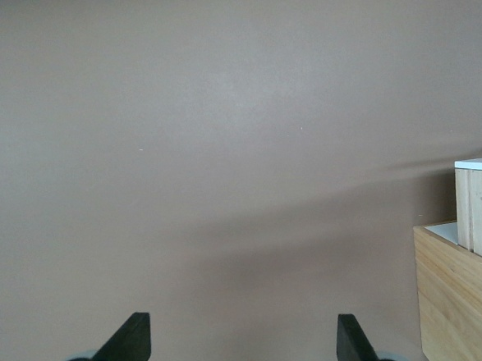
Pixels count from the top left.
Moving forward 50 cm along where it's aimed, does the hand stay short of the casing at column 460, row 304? no
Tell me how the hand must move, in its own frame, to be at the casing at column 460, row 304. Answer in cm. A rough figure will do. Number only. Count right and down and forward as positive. [29, 11, 28]
